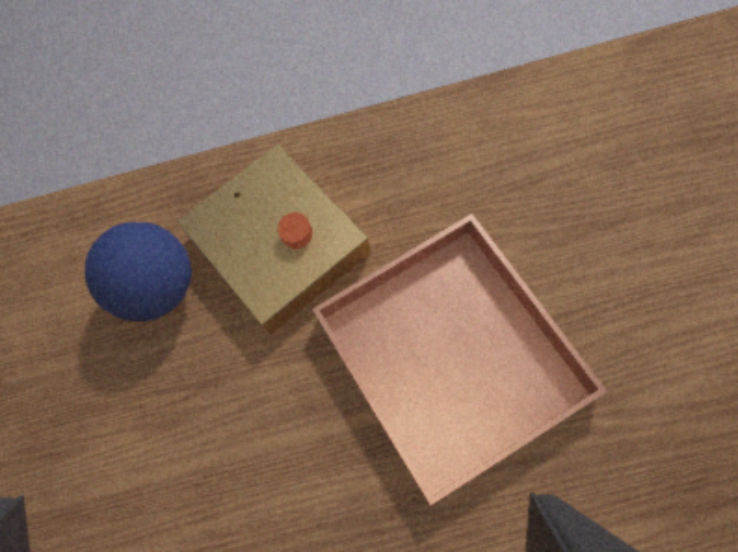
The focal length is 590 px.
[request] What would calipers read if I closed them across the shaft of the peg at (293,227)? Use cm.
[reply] 2.2
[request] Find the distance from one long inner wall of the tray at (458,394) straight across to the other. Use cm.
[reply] 11.7
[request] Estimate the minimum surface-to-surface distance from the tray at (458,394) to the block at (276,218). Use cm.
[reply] 1.3
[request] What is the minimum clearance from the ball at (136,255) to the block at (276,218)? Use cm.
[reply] 0.7
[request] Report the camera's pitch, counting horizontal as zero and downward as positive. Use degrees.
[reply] 69
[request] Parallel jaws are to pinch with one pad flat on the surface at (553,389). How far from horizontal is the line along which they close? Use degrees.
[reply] 90
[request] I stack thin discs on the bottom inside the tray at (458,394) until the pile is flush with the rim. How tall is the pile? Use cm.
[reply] 2.0
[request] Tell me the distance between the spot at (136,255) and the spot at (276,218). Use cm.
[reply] 9.5
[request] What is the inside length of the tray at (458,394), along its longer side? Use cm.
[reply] 13.3
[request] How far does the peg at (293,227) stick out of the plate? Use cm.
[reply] 1.1
